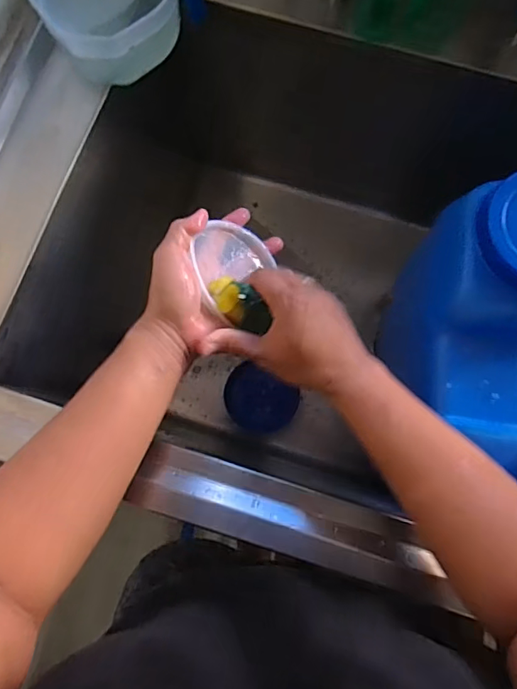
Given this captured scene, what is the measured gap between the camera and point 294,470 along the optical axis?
825mm

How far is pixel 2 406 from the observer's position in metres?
0.45

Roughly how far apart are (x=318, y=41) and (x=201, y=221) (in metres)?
0.56

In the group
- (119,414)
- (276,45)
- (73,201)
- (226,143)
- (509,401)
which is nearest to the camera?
(119,414)

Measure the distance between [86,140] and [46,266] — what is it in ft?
0.45

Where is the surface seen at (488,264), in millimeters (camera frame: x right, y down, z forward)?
(214, -75, 443)

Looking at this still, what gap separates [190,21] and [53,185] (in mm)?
238

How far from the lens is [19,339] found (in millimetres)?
509

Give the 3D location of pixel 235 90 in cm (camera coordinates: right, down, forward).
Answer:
(-4.0, -44.0, 81.5)

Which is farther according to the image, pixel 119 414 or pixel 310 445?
pixel 310 445

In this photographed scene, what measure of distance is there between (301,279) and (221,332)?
87 millimetres

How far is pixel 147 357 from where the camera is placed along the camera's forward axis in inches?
15.35

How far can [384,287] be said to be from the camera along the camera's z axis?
83.2cm

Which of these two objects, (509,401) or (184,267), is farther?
(509,401)

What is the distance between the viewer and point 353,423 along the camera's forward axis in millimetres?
387

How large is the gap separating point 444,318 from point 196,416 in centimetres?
48.0

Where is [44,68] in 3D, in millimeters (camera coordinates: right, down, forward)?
(-230, -299, 516)

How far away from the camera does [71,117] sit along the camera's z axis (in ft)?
1.65

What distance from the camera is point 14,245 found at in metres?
0.48

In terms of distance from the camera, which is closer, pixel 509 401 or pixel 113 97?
pixel 509 401

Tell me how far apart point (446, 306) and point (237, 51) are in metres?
0.58

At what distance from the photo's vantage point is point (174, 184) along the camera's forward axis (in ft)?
2.79

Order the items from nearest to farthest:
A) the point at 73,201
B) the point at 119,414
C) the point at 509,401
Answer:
1. the point at 119,414
2. the point at 509,401
3. the point at 73,201
